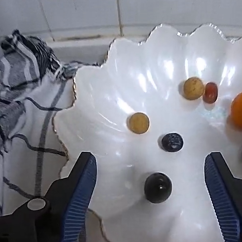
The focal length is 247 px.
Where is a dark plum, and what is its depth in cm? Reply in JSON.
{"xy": [158, 187], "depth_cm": 21.2}
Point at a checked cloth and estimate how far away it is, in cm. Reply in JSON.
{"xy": [25, 143], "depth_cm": 26.2}
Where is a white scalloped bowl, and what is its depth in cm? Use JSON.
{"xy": [113, 79], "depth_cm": 28.1}
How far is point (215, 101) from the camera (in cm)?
30.7
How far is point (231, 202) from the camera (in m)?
0.079
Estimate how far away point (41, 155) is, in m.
0.267
